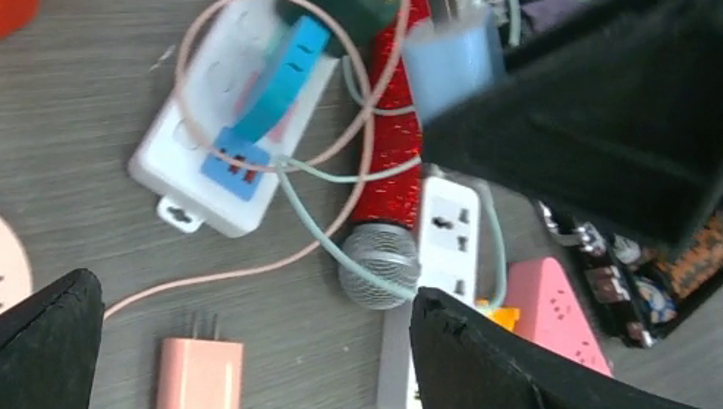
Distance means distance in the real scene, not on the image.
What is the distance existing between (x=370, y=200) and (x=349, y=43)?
0.096 m

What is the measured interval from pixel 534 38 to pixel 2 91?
0.268 m

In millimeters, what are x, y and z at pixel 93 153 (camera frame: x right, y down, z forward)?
(-151, -29, 341)

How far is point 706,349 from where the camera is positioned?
0.620 metres

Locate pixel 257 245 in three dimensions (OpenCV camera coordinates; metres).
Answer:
(-0.065, 0.025, 0.387)

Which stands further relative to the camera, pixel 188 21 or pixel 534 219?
pixel 534 219

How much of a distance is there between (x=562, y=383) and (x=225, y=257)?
304 mm

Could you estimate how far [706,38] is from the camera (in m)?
0.174

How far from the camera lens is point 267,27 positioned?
0.390 m

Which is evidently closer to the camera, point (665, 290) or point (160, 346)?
point (160, 346)

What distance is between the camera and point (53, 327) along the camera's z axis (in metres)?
0.106

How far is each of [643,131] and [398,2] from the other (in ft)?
0.710

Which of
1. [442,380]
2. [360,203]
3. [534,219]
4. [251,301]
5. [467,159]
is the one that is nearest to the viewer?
[442,380]

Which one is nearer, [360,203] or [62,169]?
[62,169]

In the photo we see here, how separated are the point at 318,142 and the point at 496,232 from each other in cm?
16.1

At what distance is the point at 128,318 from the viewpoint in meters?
0.333

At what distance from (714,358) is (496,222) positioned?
0.282 meters

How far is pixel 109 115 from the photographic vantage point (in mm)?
351

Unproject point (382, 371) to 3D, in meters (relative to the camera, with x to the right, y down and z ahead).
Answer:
(0.012, 0.108, 0.414)

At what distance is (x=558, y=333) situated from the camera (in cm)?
46.4

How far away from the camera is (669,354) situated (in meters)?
0.589

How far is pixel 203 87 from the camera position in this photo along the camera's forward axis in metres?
0.356

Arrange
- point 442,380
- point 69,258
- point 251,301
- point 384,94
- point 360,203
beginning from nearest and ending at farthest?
point 442,380 < point 69,258 < point 251,301 < point 360,203 < point 384,94
